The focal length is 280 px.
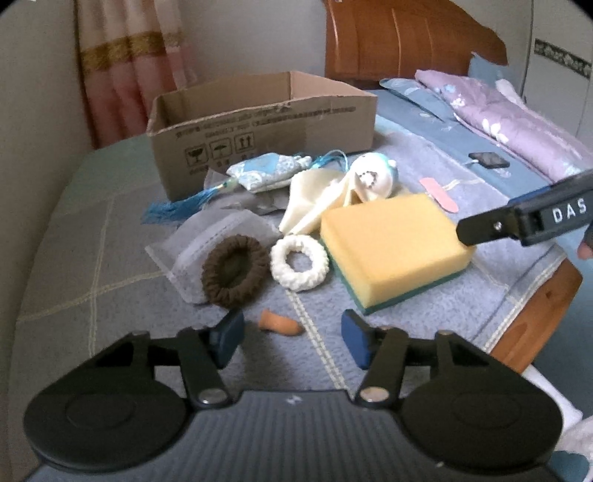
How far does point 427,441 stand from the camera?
0.134ft

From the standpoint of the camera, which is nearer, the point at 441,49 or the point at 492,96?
the point at 492,96

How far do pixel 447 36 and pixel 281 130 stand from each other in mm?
1611

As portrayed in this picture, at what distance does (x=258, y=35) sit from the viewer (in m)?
0.901

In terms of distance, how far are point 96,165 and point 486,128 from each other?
1101mm

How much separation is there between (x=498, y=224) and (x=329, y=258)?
0.391ft

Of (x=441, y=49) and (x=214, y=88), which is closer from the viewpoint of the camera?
(x=214, y=88)

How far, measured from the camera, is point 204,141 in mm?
232

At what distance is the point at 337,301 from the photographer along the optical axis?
6.98 inches

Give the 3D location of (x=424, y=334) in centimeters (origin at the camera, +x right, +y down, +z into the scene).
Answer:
(8.3, 5.4, 15.5)

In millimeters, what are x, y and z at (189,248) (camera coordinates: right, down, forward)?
(-71, 0, 180)

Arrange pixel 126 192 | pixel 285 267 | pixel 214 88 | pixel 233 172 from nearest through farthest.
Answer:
pixel 285 267 → pixel 233 172 → pixel 126 192 → pixel 214 88

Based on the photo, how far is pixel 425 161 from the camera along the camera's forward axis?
31.9 cm

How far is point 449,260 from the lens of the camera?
16.6cm

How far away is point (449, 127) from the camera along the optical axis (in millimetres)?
787

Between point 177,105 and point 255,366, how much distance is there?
0.435m

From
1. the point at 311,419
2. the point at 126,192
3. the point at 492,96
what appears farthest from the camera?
the point at 492,96

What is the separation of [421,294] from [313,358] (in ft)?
0.293

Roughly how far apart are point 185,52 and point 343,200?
0.823 metres

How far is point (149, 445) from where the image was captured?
1.53 inches

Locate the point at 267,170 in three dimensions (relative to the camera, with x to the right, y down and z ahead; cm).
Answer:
(-2.1, -6.6, 22.3)

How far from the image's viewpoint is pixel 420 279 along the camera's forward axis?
0.536ft

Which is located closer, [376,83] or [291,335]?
[291,335]
